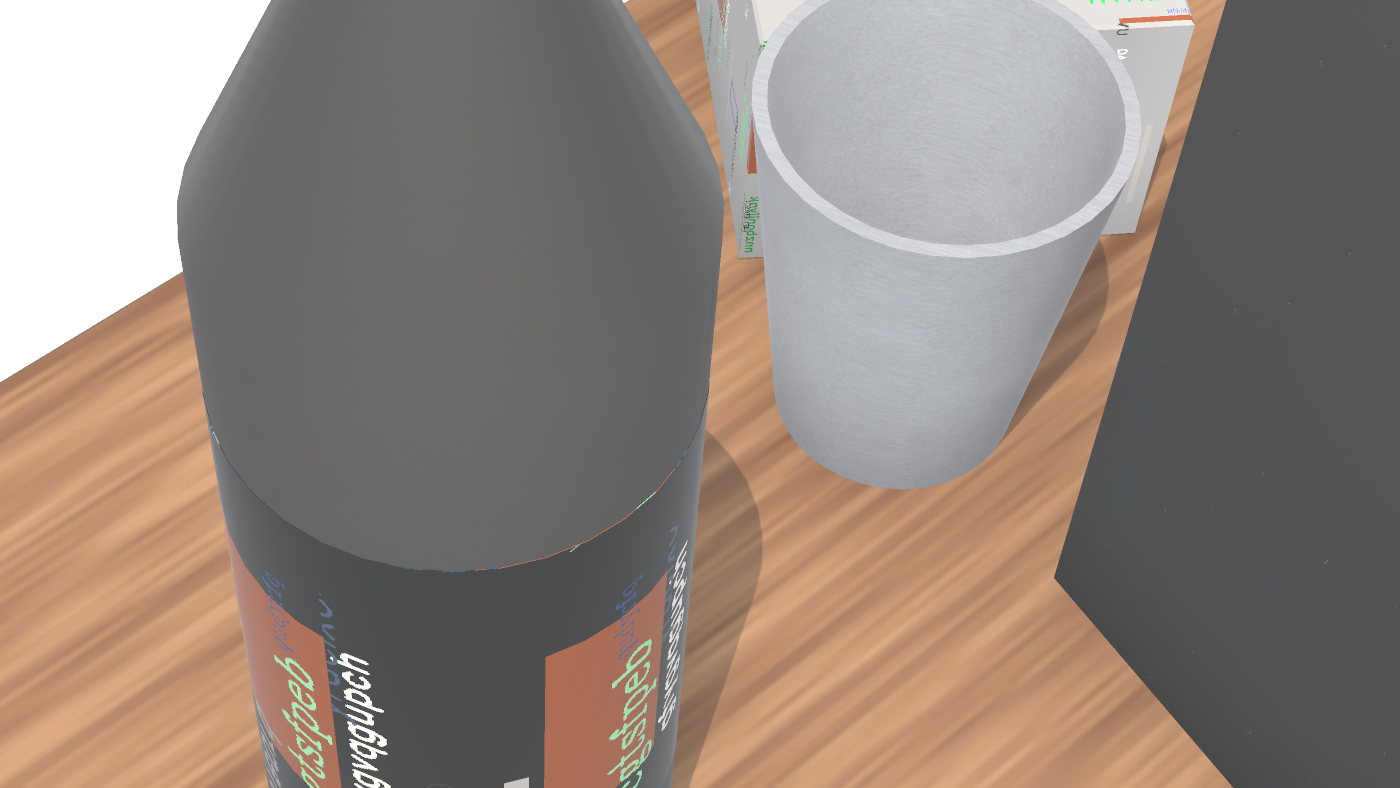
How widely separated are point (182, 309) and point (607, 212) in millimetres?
268

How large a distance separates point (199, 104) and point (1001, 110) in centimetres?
135.0

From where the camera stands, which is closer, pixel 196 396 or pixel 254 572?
pixel 254 572

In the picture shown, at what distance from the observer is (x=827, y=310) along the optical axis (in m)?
0.523

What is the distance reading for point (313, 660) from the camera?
1.354 feet

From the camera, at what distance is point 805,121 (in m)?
0.547

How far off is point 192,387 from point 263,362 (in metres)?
0.232

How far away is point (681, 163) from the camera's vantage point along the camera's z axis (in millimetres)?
360

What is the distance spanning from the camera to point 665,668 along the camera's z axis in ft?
1.452

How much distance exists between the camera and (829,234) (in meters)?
0.500

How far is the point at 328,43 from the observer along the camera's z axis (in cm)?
32.9

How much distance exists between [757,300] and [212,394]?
9.37 inches

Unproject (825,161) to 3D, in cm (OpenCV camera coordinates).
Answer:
(2.6, -4.9, 56.1)

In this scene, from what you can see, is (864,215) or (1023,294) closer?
(1023,294)

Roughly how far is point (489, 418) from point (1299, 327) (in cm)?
16.0

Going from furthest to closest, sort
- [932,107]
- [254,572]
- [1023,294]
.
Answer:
[932,107], [1023,294], [254,572]

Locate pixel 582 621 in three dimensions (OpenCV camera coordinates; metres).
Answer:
(-0.018, 0.034, 0.401)

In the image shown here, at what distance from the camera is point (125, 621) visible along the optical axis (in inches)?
21.45

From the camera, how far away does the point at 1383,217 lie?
41.4cm

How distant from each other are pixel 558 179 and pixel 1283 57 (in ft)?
0.451

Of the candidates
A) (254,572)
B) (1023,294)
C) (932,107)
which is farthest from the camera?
(932,107)

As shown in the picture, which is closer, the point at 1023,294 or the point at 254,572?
the point at 254,572

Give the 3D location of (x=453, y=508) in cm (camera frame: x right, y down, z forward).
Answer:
(-3.4, 1.6, 36.7)
